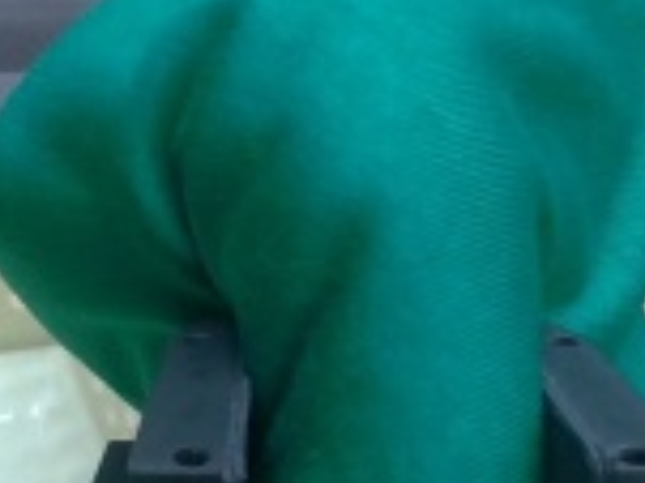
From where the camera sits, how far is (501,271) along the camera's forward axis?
0.284 feet

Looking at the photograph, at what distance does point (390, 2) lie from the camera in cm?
9.3

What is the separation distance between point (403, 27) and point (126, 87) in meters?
0.03

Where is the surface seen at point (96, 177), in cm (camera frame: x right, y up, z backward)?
(-2.4, 0.7, -9.8)

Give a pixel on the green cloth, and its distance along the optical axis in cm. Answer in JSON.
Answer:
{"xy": [390, 211], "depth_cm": 8.4}

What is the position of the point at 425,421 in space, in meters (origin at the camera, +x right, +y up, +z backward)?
(0.009, -0.016, -0.081)

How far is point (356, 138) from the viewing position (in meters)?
0.09

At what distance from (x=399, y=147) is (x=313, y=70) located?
0.01 m

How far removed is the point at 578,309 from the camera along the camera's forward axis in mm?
104

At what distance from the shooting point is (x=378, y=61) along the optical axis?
8.9 cm

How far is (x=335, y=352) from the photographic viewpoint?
0.09 meters

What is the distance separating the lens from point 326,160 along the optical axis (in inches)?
3.37

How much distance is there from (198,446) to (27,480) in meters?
0.23

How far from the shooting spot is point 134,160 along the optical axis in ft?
0.32

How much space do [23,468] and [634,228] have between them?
0.763ft
